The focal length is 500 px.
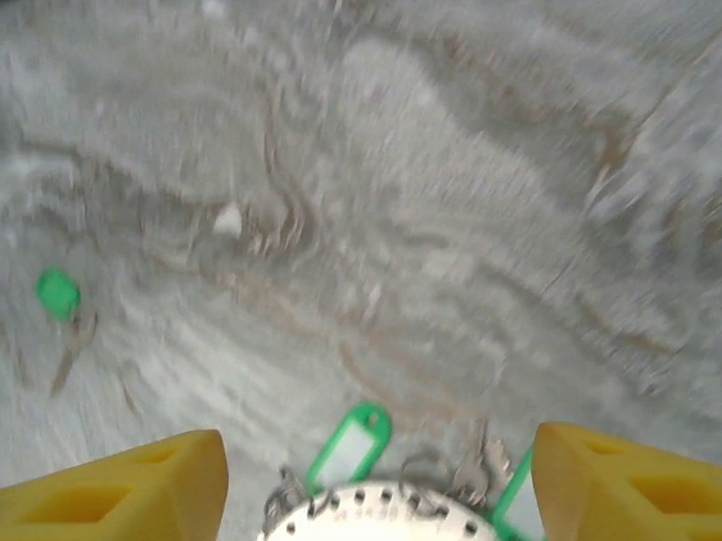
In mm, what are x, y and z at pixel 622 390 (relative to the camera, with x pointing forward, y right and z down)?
(180, 95, 44)

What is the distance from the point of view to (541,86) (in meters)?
0.231

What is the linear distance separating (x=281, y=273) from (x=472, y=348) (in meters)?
0.106

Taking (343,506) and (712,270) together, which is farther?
(343,506)

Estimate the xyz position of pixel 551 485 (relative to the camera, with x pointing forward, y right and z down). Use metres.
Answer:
(0.085, 0.033, 0.037)

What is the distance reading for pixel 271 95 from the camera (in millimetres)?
305

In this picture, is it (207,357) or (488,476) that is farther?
(207,357)

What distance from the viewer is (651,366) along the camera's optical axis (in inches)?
7.02

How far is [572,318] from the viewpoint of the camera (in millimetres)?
195

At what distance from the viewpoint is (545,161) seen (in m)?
0.219

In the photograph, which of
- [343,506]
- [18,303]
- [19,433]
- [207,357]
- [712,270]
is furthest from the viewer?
[18,303]

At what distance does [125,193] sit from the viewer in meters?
0.334

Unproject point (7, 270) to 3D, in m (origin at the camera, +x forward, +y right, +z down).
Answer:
(0.362, -0.253, 0.000)

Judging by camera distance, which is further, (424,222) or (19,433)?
(19,433)

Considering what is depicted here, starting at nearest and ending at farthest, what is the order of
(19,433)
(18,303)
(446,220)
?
(446,220) < (19,433) < (18,303)

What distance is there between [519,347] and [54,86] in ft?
1.398

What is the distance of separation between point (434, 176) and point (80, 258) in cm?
24.1

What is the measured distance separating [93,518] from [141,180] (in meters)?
0.292

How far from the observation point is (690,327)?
177 mm

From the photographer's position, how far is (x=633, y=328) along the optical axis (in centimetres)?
18.4

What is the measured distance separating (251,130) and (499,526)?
0.803 ft

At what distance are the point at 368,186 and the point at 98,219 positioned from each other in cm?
19.7

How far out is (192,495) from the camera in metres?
0.080
